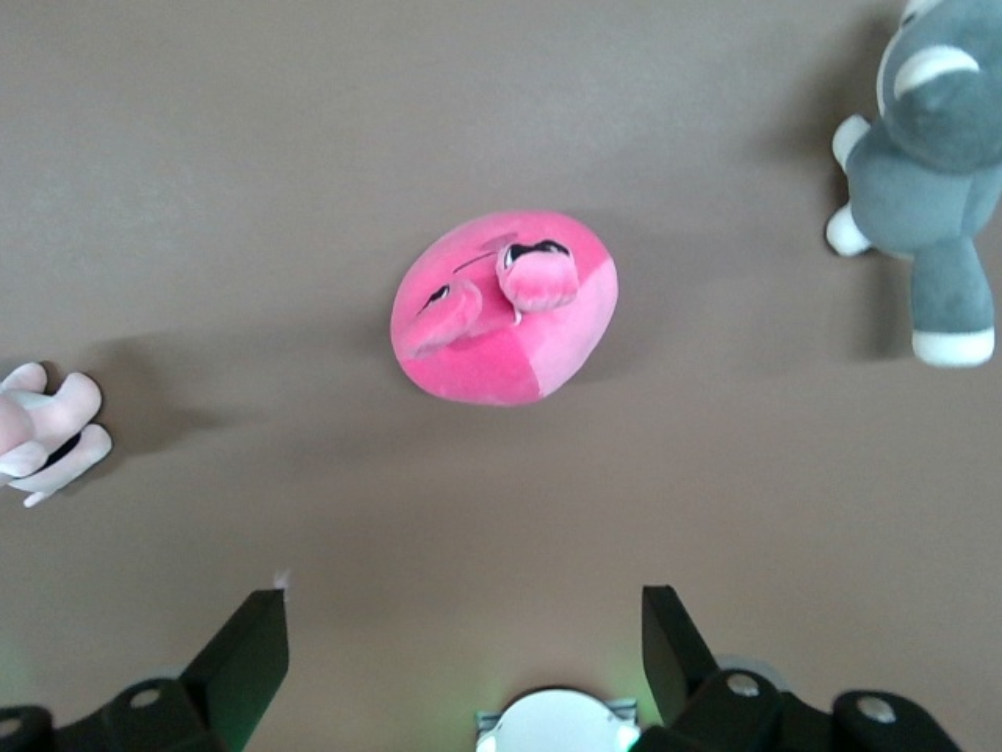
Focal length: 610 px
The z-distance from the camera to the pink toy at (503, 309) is 40.7 centimetres.
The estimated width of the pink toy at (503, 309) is 17.3 centimetres.
